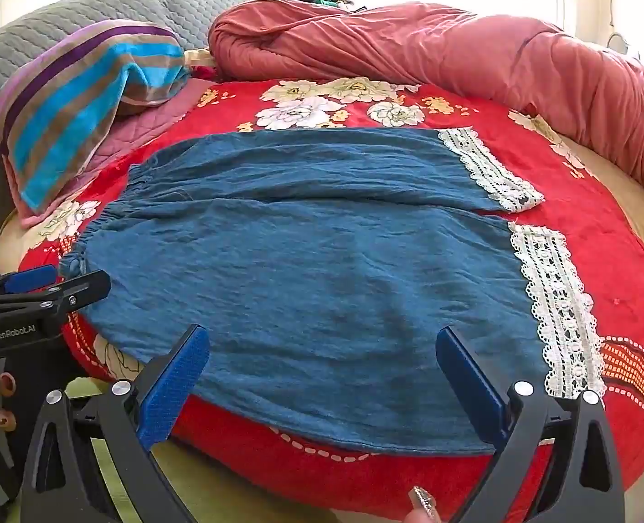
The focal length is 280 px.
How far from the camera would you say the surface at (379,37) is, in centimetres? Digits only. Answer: 51.7
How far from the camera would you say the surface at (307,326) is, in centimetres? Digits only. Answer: 17.0
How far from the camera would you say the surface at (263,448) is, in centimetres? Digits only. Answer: 14.1
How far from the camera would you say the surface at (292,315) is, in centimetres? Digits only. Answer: 17.7
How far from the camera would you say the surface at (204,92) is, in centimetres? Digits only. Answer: 61.3
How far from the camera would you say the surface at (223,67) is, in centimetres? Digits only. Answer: 67.8
